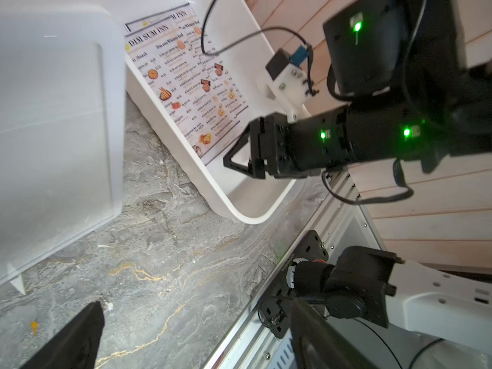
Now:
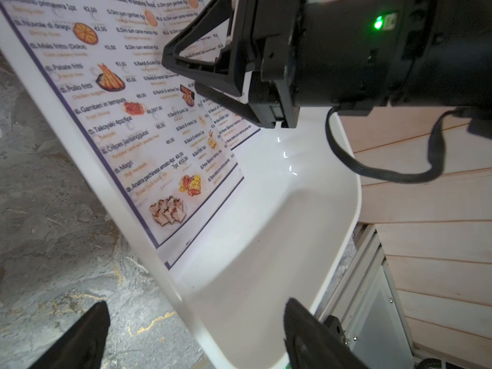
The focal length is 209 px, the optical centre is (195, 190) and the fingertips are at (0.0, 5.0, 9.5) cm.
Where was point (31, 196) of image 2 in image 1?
[125, 152]
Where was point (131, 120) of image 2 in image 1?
[175, 112]
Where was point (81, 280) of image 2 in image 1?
[153, 193]
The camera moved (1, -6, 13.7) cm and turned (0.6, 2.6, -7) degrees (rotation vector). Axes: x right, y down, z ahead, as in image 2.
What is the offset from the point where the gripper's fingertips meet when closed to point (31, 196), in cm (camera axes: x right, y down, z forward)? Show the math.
In image 1: (125, 152)
Lens distortion: small
With the camera's turn undone = (125, 152) rotated by (-0.6, -2.6, 7) degrees = (120, 145)
Shift in x = 120 - 31 = 89 px
Pixels from centre = 120 - 195 = -75 px
Depth = (focal length · move right - pixels from centre · move ahead) / shift = (209 · 1 - (-75) · 13.7) / 89 = (209 - (-1027.5)) / 89 = 1236.5 / 89 = 13.9 cm
Right of the camera = (x - centre x) · depth / focal length = (31 - 195) · 13.9 / 209 = -10.9 cm
Down from the camera = (y - centre y) · depth / focal length = (196 - 190) · 13.9 / 209 = 0.4 cm
From the fingertips = (right, down, depth) - fingertips = (-10.9, 0.4, 13.9) - (0.0, 5.0, 9.5) = (-10.9, -4.6, 4.4) cm
Between the fingers? no
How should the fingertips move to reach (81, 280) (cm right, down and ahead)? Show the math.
In image 1: (153, 193)
Lens distortion: small, but non-square pixels can throw off triangulation
Estimated depth ≈ 15.0 cm
Right of the camera ≈ -8.2 cm
Down from the camera ≈ 6.0 cm
From the fingertips = (right, down, depth) - fingertips = (-8.2, 6.0, 15.0) - (0.0, 5.0, 9.5) = (-8.2, 1.0, 5.5) cm
Between the fingers? no
